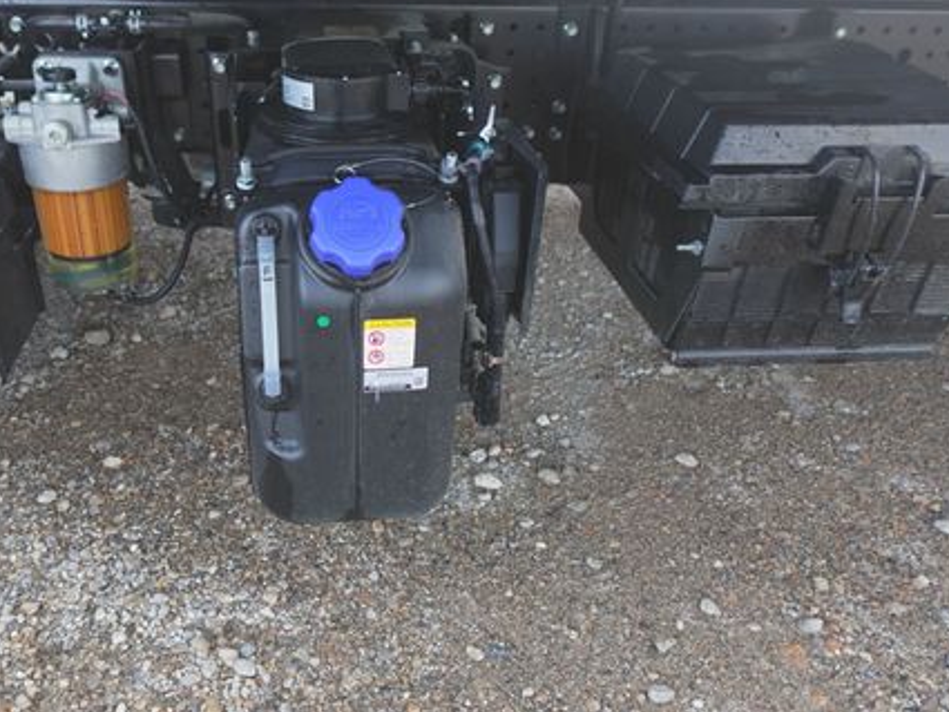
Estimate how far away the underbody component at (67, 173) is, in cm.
88.5
